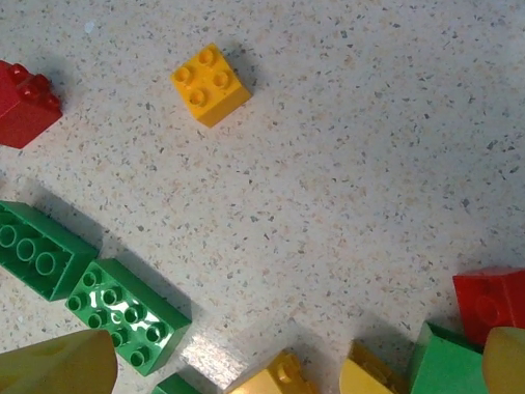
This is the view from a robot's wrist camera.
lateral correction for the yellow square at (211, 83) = Left 0.046 m.
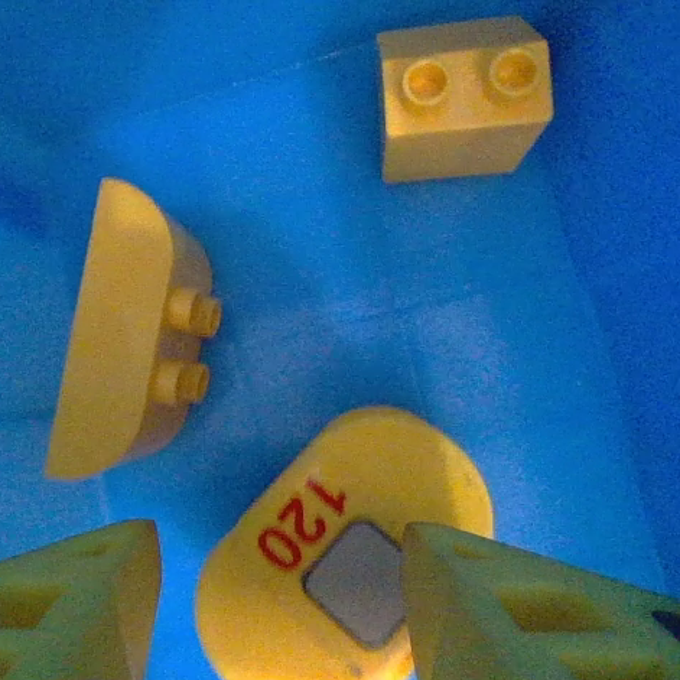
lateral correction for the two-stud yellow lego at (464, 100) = Right 0.036 m.
